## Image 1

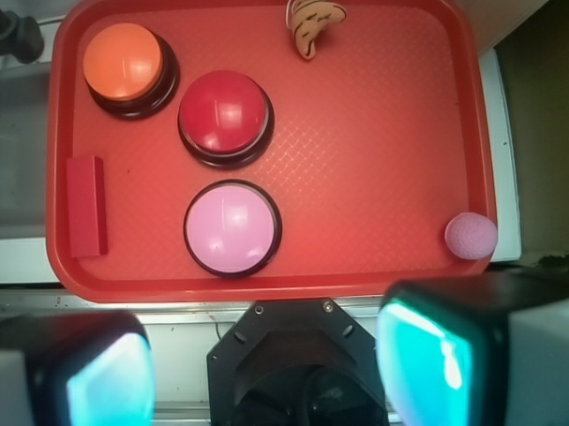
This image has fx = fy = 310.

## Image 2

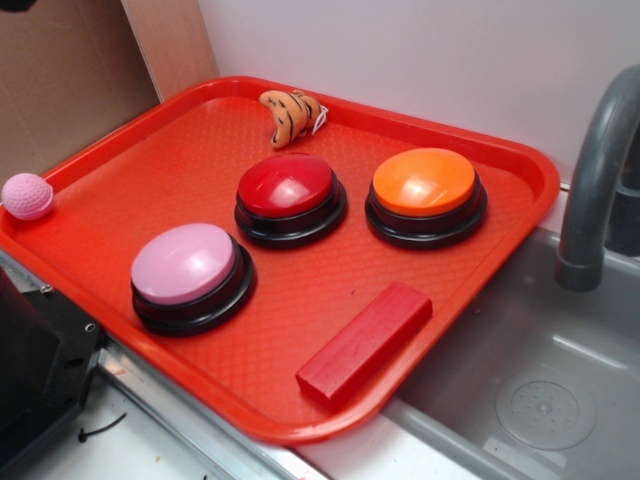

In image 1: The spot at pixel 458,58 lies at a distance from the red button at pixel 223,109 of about 24.1 centimeters.
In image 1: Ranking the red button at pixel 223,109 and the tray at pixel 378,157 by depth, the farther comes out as the tray.
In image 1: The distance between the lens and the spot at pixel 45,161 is 27.4 centimeters.
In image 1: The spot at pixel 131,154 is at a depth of 27.8 centimeters.
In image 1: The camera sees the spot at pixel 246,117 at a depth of 24.8 centimeters.
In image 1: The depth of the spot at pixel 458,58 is 30.3 centimeters.
